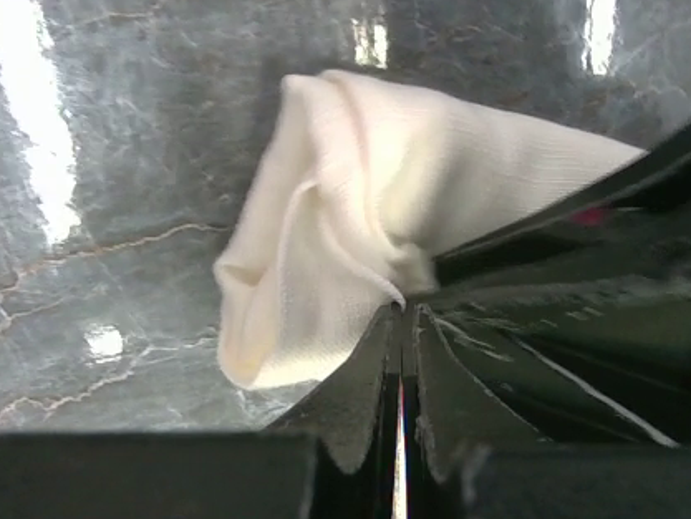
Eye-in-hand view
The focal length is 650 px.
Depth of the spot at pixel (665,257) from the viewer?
10.3cm

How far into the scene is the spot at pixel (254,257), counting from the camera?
15.2cm

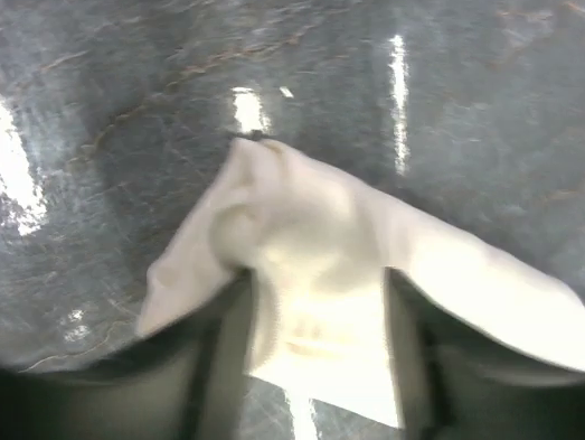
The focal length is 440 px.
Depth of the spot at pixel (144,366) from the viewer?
7.4cm

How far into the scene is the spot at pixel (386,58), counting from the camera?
15.8cm

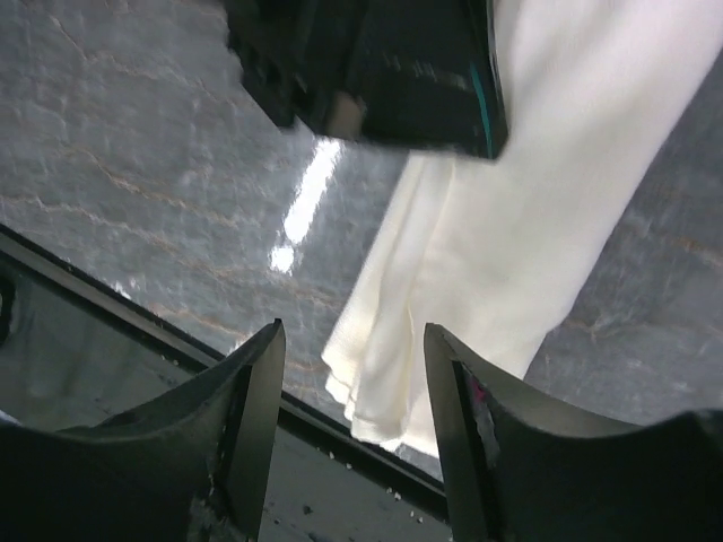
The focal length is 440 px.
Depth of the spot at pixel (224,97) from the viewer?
20.7cm

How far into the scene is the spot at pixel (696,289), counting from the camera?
18.3cm

